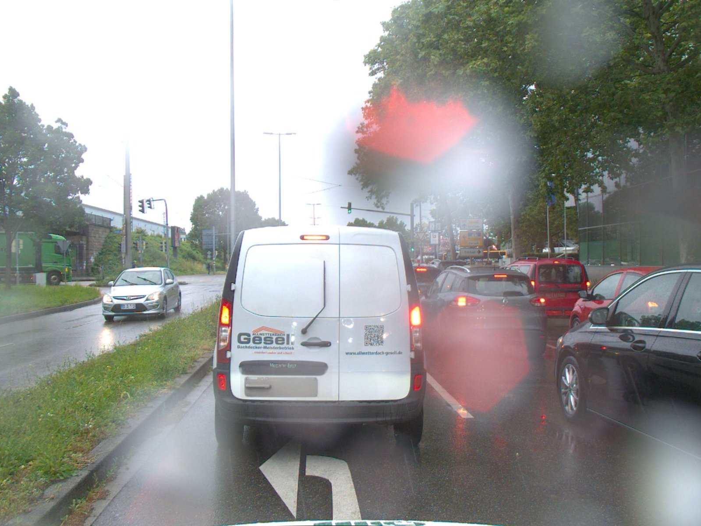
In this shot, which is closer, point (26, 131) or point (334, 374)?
point (334, 374)

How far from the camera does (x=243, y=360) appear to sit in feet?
17.9

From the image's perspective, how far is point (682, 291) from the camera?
17.7 feet

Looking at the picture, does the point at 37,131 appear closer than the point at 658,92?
No

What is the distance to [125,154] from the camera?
51.8m

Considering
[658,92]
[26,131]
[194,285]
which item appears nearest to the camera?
[194,285]

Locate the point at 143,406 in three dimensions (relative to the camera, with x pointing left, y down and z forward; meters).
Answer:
(1.95, 1.29, 6.61)

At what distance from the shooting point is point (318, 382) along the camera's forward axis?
5.41 m

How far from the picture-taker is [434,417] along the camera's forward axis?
5471 millimetres

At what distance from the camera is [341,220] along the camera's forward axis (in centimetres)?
556

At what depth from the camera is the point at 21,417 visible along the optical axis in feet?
19.2

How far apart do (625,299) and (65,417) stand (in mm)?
4856

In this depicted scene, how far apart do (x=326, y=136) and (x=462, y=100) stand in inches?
502

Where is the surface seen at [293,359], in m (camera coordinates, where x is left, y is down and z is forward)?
(0.44, 0.71, 5.44)

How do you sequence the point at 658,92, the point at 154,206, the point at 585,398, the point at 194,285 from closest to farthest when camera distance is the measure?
the point at 194,285 < the point at 585,398 < the point at 658,92 < the point at 154,206

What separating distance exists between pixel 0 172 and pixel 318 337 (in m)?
31.6

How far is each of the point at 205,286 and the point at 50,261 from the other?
51.1 m

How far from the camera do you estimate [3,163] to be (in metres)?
29.6

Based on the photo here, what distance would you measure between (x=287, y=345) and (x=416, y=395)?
1.07 metres

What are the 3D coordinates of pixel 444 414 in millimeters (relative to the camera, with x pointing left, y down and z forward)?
(-721, 1106, 5449)

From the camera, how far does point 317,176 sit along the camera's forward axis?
18.0 ft

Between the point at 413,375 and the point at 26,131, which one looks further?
the point at 26,131

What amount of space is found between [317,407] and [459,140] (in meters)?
31.0
